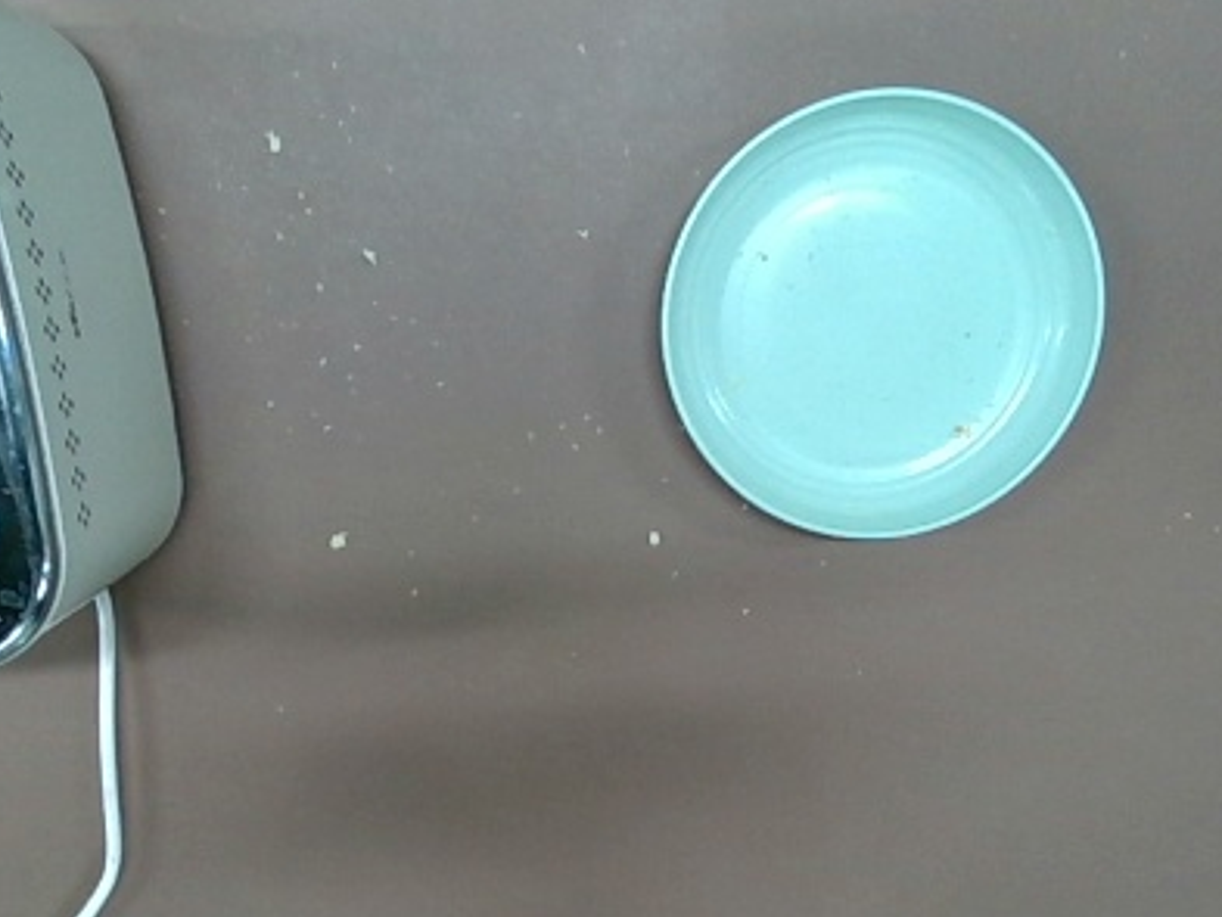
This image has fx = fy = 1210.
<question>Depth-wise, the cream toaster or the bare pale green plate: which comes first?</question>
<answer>The cream toaster</answer>
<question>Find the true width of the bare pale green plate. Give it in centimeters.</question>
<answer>About 20.0 cm</answer>
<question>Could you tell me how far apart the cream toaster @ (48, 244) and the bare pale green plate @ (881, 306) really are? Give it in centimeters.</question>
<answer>About 35.7 cm</answer>
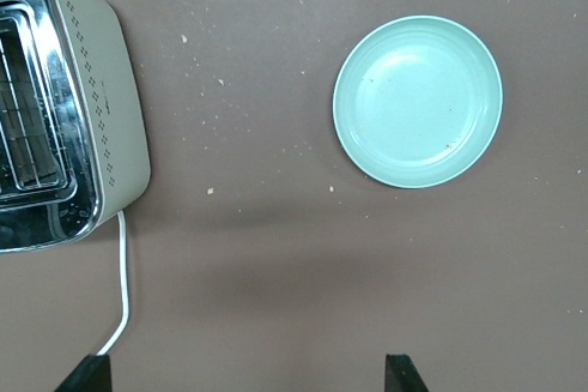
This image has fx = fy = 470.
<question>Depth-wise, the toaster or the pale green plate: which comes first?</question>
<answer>The toaster</answer>
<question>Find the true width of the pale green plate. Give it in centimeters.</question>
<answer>About 19.9 cm</answer>
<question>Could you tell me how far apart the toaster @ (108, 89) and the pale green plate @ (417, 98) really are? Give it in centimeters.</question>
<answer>About 34.8 cm</answer>
